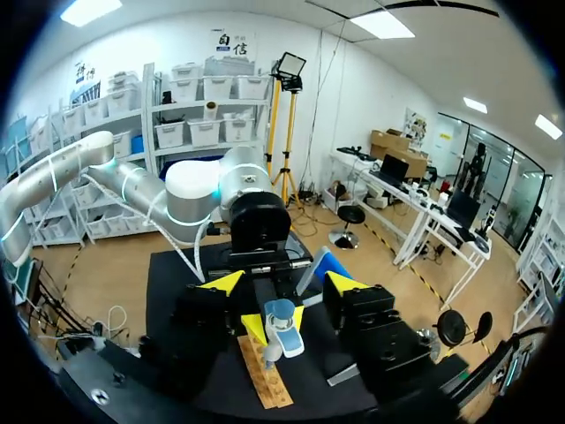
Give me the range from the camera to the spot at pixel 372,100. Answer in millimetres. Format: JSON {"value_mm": 2615}
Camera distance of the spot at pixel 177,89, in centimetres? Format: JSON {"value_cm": 123.7}
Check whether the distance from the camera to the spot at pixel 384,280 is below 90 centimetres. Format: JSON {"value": false}
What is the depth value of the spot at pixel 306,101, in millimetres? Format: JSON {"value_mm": 2227}
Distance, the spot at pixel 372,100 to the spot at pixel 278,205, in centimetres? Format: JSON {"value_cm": 341.1}
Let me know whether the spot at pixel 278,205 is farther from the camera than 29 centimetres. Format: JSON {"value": false}
